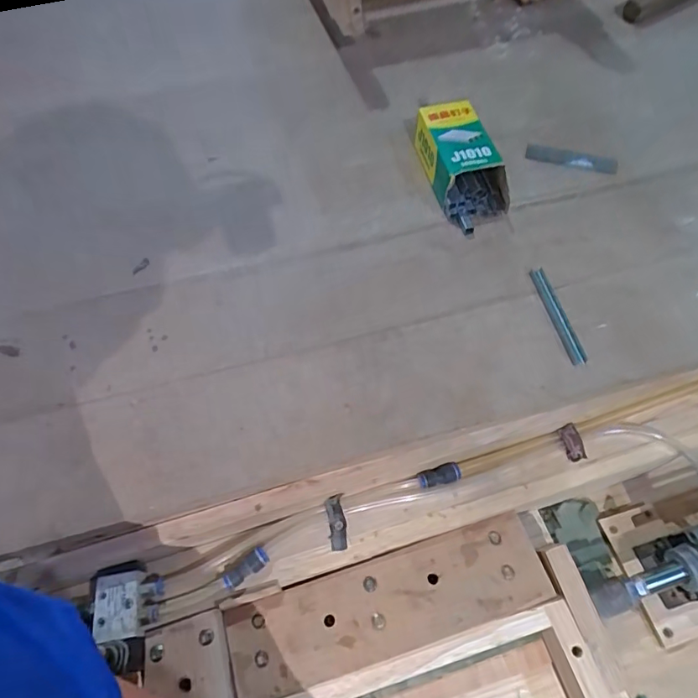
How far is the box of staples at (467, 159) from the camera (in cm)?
53.8
